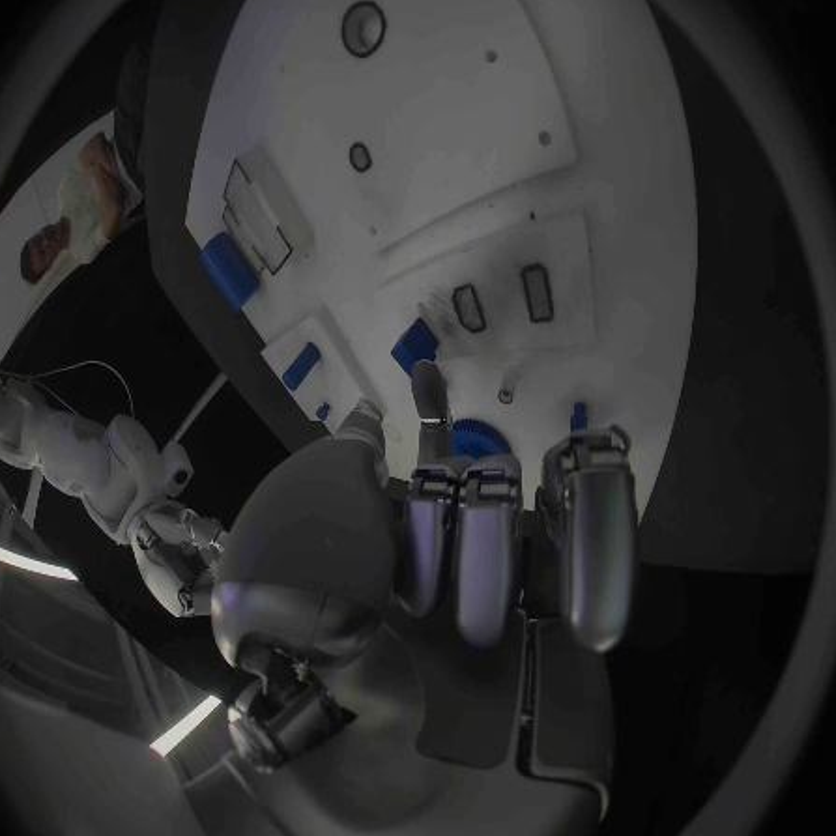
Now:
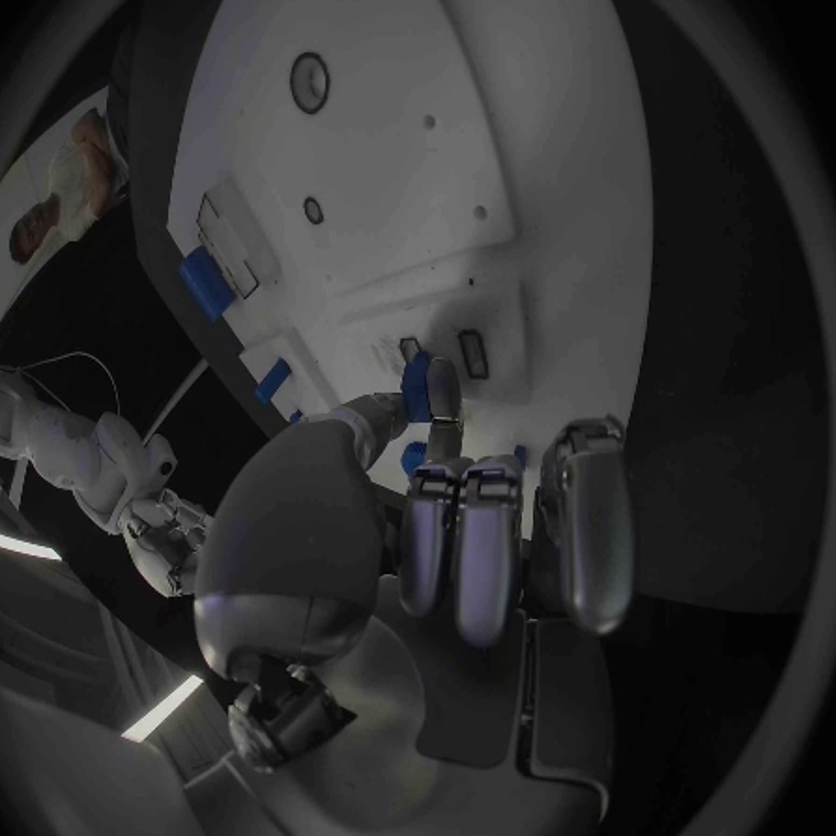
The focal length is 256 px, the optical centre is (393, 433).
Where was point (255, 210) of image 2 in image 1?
[287, 177]
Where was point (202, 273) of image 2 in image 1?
[225, 260]
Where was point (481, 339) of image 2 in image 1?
[546, 274]
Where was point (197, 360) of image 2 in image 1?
[215, 374]
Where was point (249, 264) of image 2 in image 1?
[282, 230]
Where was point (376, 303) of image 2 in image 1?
[425, 257]
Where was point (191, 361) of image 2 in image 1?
[209, 377]
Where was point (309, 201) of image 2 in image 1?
[356, 147]
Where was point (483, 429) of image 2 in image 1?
[540, 390]
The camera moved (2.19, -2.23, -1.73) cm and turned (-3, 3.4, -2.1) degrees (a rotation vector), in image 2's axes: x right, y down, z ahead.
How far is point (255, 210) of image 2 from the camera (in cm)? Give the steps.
Match in image 1: (287, 177)
Lens distortion: too large to triangulate
Estimated depth ~ 13.1 cm
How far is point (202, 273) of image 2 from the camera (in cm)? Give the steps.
Match in image 1: (225, 260)
Lens distortion: too large to triangulate
Estimated depth ~ 18.2 cm
